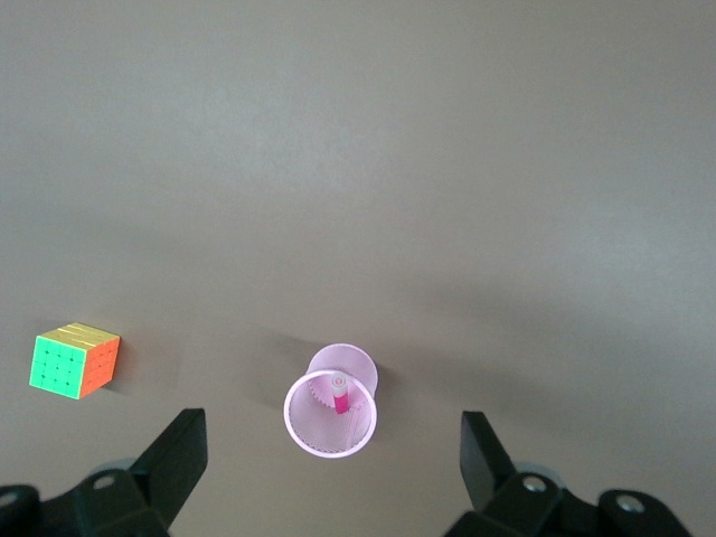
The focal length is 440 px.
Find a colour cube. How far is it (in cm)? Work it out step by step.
Position in the image: (75, 360)
Opposite edges: (64, 396), (82, 324)
Apparent size = sqrt((82 - 64)^2 + (396 - 324)^2) = 74 px
Physical size: about 8.4 cm
Depth = focal length * physical size / apparent size = 440 * 8.4 / 74 = 49.9 cm
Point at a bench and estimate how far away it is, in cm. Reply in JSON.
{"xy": [358, 133], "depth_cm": 47.0}
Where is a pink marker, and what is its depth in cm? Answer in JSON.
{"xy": [339, 396], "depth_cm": 41.7}
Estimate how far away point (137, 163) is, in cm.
49.4
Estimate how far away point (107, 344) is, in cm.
50.4
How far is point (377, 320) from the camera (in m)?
0.497
